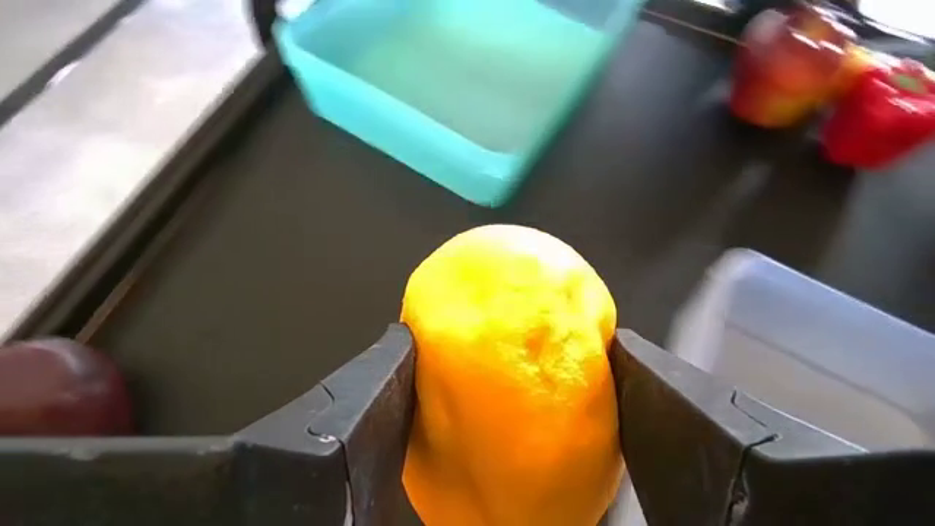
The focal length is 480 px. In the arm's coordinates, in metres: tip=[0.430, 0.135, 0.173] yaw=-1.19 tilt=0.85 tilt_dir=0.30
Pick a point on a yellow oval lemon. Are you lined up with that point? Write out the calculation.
Yellow oval lemon: at (509, 366)
Spot straight below the gripper: (515, 350)
Error right in the picture ~ -0.005 m
Error up in the picture ~ -0.010 m
Picture right, in the arm's axes = (cos(yaw), sin(yaw)) = (cos(-1.19), sin(-1.19)) = (0.372, -0.928)
Picture up, in the arm's axes = (-sin(yaw), cos(yaw)) = (0.928, 0.372)
Move = error right * picture right + error up * picture up = -0.005 * (0.372, -0.928) + (-0.010) * (0.928, 0.372) = (-0.011, 0.001) m
Target = tip + move = (0.430, 0.135) + (-0.011, 0.001) = (0.419, 0.136) m
Distance to move = sqrt((-0.011)**2 + 0.001**2) = 0.011 m
Lined up (within 0.02 m)? 0.011 < 0.02, so yes
